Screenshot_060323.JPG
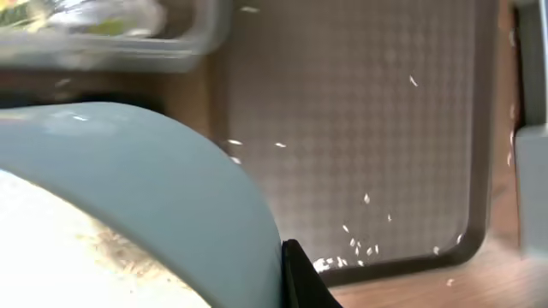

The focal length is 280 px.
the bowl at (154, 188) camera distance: 61mm
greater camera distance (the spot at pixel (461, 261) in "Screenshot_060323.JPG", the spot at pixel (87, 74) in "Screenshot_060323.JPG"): the spot at pixel (461, 261) in "Screenshot_060323.JPG"
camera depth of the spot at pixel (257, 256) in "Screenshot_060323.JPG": 71mm
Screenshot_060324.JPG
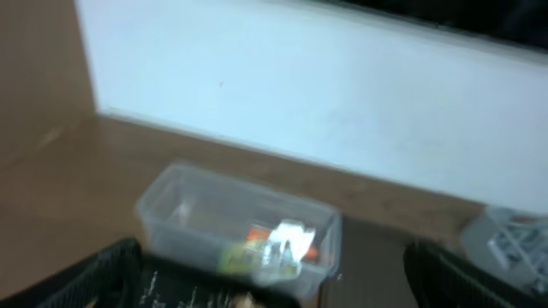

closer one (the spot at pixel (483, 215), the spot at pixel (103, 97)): the spot at pixel (483, 215)
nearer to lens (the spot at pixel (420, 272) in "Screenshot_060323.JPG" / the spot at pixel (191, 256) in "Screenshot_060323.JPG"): the spot at pixel (191, 256) in "Screenshot_060323.JPG"
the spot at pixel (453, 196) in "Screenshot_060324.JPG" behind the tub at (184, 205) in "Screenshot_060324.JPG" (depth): 202mm
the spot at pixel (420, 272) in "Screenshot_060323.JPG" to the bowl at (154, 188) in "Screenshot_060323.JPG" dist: 335mm
